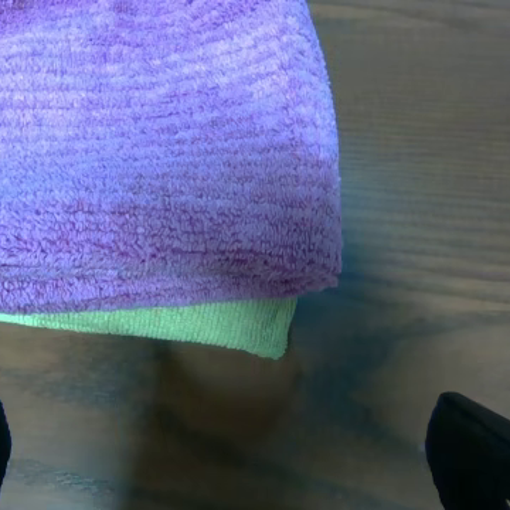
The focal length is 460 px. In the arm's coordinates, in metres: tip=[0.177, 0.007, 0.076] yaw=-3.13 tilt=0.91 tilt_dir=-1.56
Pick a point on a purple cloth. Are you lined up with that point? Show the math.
Purple cloth: at (97, 172)
Spot straight below the gripper: (204, 448)
Error right in the picture ≈ -0.035 m
Error up in the picture ≈ 0.078 m
Picture right, in the arm's axes = (cos(yaw), sin(yaw)) = (cos(-3.13), sin(-3.13)) = (-1.000, -0.012)
Picture up, in the arm's axes = (-sin(yaw), cos(yaw)) = (0.012, -1.000)
Move = error right × picture right + error up × picture up = -0.035 × (-1.000, -0.012) + 0.078 × (0.012, -1.000) = (0.036, -0.078) m
Target = tip + move = (0.177, 0.007) + (0.036, -0.078) = (0.213, -0.071) m
Distance to move = √(0.036² + (-0.078)²) = 0.086 m
Lined up (within 0.02 m)? 0.086 ≥ 0.02, so no
